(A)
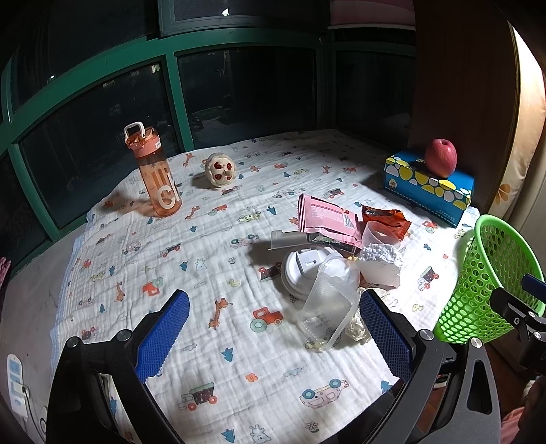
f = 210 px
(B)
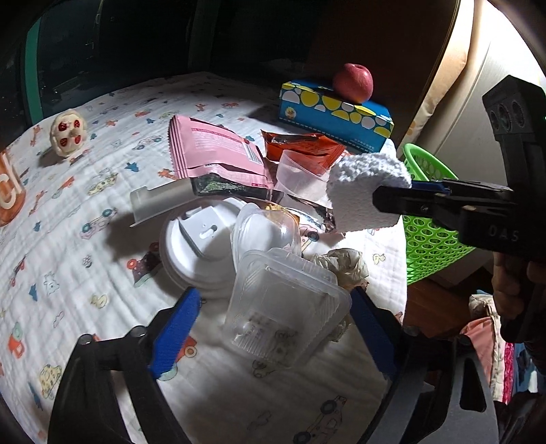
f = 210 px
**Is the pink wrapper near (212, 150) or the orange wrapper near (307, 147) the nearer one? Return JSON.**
{"result": "pink wrapper"}

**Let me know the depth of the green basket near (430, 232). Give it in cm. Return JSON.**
{"result_cm": 27.7}

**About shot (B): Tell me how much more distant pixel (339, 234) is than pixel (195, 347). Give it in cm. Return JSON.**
{"result_cm": 9.3}

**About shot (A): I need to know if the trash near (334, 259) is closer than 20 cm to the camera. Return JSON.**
{"result": false}

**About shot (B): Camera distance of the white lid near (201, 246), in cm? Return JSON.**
{"result_cm": 15.5}

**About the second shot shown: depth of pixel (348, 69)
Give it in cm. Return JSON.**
{"result_cm": 27.7}

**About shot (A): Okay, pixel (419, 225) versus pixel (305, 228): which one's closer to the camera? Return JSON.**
{"result": "pixel (305, 228)"}

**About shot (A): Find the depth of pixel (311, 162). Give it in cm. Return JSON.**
{"result_cm": 61.2}

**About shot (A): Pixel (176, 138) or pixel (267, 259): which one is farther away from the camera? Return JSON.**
{"result": "pixel (176, 138)"}

